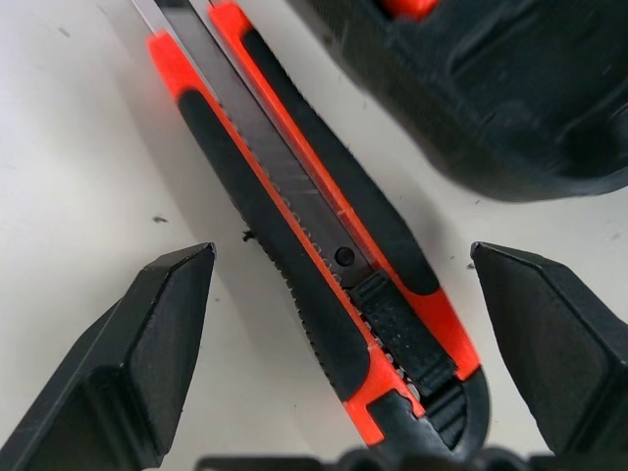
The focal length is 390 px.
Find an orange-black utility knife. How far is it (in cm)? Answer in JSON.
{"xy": [393, 347], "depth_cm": 9.1}
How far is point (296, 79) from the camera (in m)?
0.116
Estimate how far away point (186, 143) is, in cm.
10.9
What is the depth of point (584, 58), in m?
0.118
